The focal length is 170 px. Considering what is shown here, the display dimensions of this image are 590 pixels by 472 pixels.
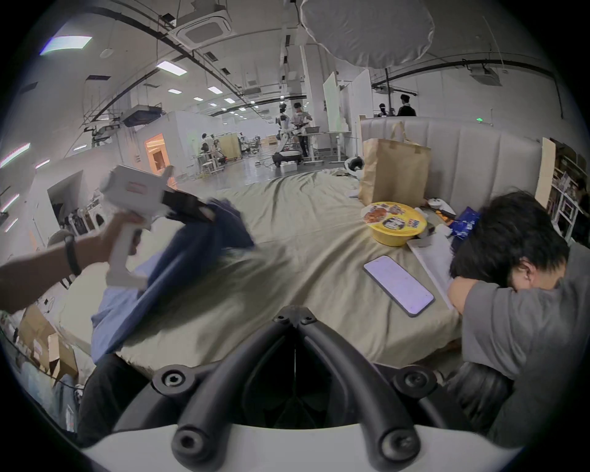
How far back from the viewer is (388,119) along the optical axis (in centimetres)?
69.9

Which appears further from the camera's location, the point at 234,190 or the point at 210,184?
the point at 210,184

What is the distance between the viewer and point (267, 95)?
5259mm

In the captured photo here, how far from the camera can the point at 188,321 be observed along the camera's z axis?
29.5 centimetres

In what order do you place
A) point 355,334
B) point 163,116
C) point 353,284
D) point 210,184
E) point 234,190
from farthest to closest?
point 163,116 > point 210,184 > point 234,190 > point 353,284 > point 355,334

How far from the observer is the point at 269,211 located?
68.6 centimetres

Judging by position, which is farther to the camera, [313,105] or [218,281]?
[313,105]

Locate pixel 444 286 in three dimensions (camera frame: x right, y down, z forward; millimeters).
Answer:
(329, 109, 283)

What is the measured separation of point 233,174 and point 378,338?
4956 mm

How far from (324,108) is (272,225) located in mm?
5824

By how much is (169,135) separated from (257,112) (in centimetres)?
355.9

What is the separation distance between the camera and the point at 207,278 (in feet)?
1.329

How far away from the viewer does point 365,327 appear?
254 millimetres

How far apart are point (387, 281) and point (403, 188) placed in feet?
1.186

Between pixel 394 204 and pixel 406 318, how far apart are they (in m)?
0.361

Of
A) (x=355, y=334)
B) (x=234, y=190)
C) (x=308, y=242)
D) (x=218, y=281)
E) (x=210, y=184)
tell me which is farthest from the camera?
(x=210, y=184)

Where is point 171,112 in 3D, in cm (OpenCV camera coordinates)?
(-470.4, -471.2, 439.6)

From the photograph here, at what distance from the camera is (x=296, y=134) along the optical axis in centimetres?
363.5

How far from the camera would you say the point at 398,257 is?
0.378 m

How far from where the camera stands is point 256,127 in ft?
19.122

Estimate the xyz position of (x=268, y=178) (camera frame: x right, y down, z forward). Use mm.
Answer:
(-526, -1156, 3348)

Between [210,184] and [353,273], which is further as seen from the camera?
[210,184]

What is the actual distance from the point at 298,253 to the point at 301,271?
6.4cm
